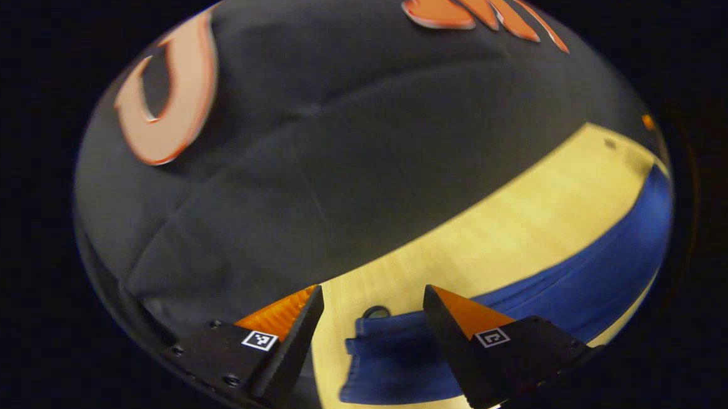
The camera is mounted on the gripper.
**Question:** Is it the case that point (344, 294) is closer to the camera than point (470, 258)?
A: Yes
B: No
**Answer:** B

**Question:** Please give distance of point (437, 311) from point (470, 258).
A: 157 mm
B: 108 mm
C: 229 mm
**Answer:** C

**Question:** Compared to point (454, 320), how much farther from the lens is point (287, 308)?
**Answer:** 23 mm

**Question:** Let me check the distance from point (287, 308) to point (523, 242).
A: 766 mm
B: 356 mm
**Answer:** B

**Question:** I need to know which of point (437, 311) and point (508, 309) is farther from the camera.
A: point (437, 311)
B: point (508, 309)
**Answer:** B

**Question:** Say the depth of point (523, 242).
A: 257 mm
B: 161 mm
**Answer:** A

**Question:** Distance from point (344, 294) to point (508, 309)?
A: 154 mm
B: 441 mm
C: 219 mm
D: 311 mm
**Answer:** D

